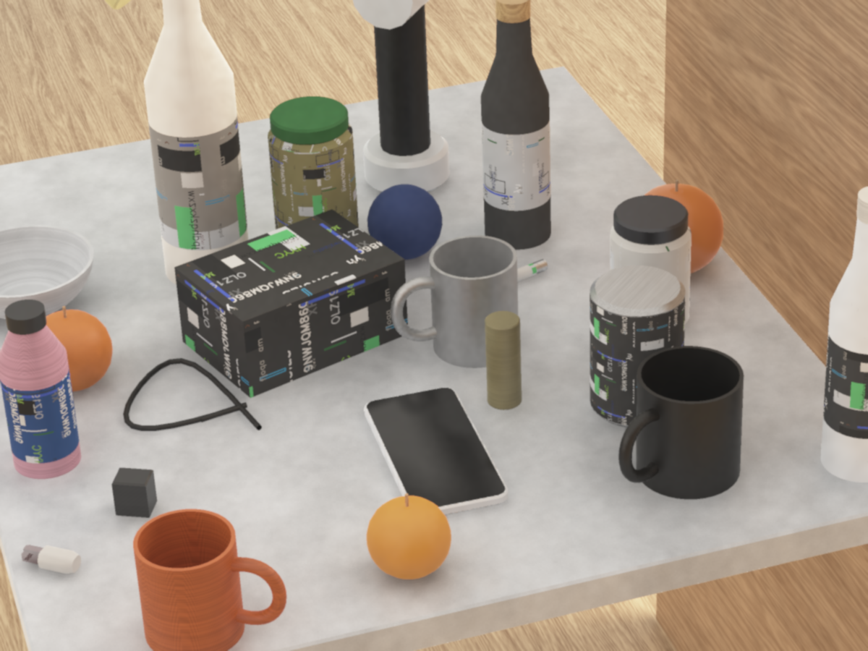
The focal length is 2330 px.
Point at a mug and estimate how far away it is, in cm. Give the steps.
Position in the image: (686, 431)
Edge pixels: (678, 498), (684, 345)
Size in the image = sqrt((684 - 678)**2 + (498 - 345)**2) = 153 px
Physical size ~ 11.7 cm
Distance = focal length * physical size / size in the image = 2330 * 11.7 / 153 = 178.2 cm
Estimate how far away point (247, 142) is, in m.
2.276
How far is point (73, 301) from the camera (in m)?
2.030
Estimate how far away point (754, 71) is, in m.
2.222
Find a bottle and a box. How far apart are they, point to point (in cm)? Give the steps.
Bottle: pixel (37, 395), depth ~ 176.4 cm
Box: pixel (289, 301), depth ~ 187.2 cm
Offset across the image ~ 19.8 cm
Depth offset = 187.2 - 176.4 = 10.8 cm
Distance = sqrt(offset across the image**2 + depth offset**2) = sqrt(19.8**2 + 10.8**2) = 22.6 cm
